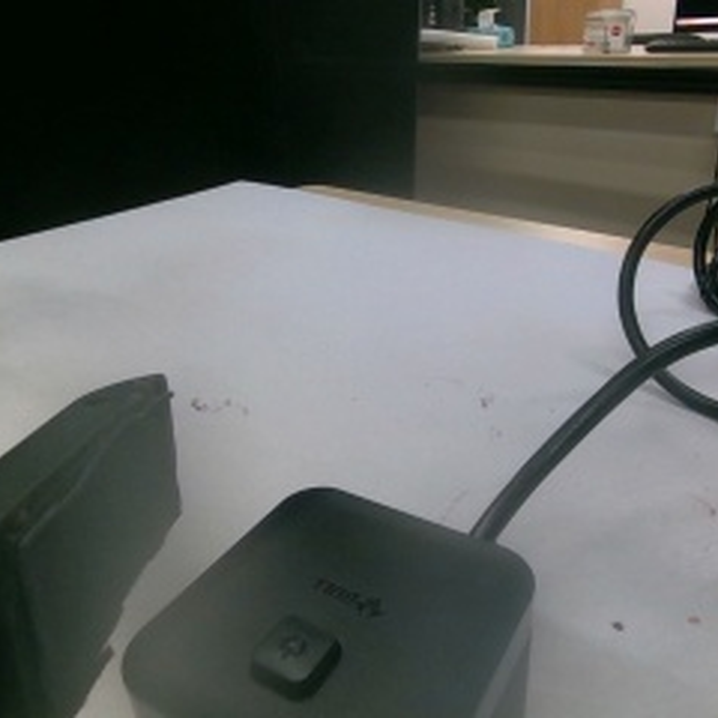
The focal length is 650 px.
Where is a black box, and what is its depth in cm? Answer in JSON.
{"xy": [336, 629], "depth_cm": 11.5}
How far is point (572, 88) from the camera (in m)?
1.50
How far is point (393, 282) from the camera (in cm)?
42.2
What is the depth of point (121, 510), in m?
0.08
